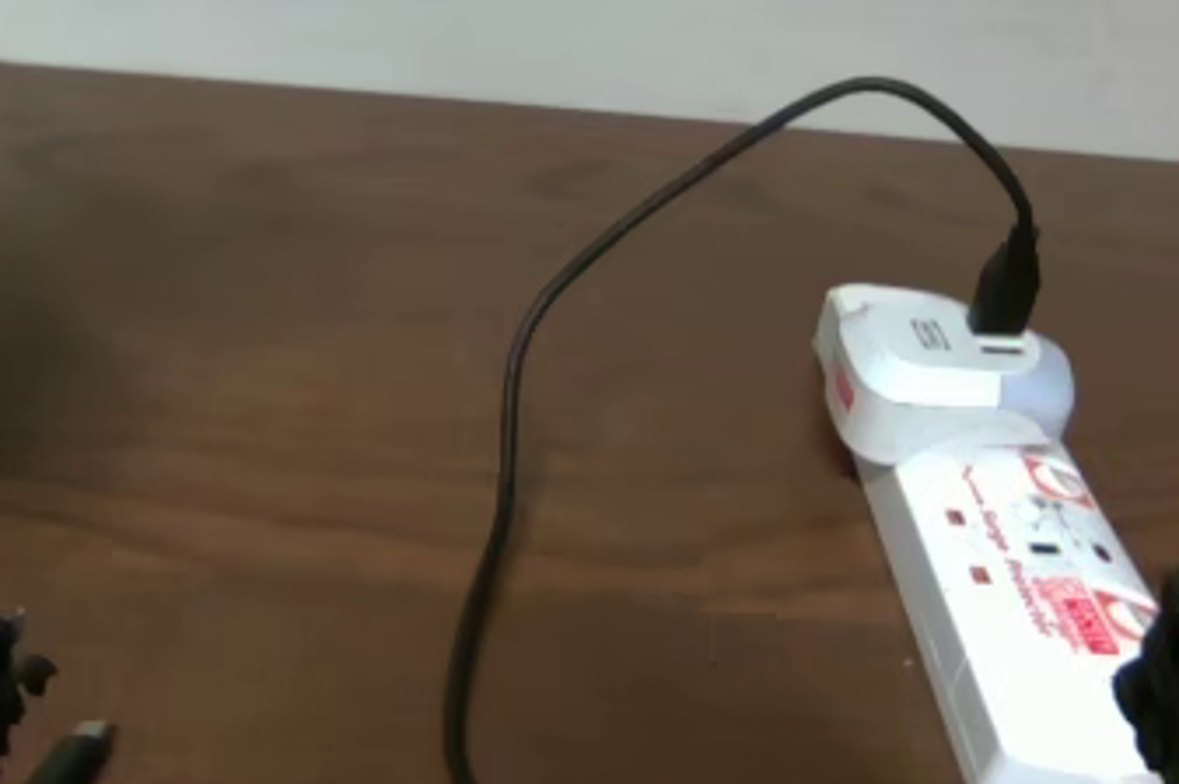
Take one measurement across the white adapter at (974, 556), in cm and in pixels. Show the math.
True span ≈ 6.4 cm
Edge pixels: (897, 585), (1101, 510)
Span in pixels = √((1101 − 897)² + (585 − 510)²) = 217 px
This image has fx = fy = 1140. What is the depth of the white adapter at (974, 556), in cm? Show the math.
Distance from the camera = focal length × true span ÷ span in pixels = 1140 × 6.4 ÷ 217 = 33.6 cm
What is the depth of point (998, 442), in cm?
34.4
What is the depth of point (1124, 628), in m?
0.290
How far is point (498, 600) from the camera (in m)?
0.314
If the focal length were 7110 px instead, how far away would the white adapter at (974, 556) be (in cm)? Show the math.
Distance from the camera = focal length × true span ÷ span in pixels = 7110 × 6.4 ÷ 217 = 209.7 cm
